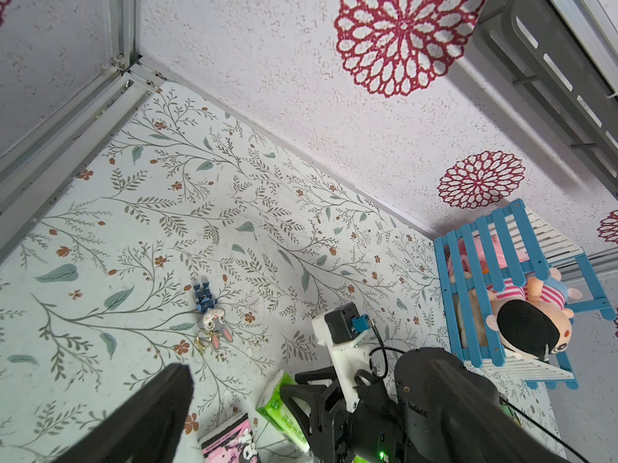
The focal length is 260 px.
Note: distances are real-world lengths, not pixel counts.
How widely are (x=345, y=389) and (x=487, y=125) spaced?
0.515 meters

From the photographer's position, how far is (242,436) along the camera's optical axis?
11.33 inches

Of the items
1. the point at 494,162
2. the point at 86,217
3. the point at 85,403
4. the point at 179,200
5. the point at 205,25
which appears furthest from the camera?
the point at 494,162

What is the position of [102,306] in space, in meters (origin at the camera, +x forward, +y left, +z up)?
(0.294, 0.228, -0.078)

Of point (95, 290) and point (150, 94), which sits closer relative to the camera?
point (95, 290)

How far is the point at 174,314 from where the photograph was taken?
0.326m

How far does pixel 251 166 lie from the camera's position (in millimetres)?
486

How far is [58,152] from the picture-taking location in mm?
346

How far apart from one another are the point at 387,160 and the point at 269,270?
36.5 cm

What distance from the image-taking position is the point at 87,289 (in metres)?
0.293

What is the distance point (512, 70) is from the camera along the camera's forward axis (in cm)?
32.5

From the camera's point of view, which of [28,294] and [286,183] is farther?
[286,183]

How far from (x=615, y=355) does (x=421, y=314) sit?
0.548 metres

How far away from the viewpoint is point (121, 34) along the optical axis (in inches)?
17.37

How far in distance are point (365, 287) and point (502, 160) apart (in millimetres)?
393

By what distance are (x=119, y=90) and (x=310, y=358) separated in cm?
51.0

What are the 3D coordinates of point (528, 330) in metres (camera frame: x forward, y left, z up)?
(0.489, -0.422, -0.178)

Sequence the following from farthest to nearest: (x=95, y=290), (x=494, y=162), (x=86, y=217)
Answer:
(x=494, y=162) > (x=86, y=217) > (x=95, y=290)

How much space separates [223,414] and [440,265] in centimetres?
57.3

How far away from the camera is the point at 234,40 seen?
44.9 centimetres

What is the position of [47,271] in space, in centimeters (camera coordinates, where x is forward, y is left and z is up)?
(28.1, 27.7, -4.0)

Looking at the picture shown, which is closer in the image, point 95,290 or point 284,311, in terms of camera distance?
point 95,290

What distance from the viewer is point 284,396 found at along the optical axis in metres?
0.321
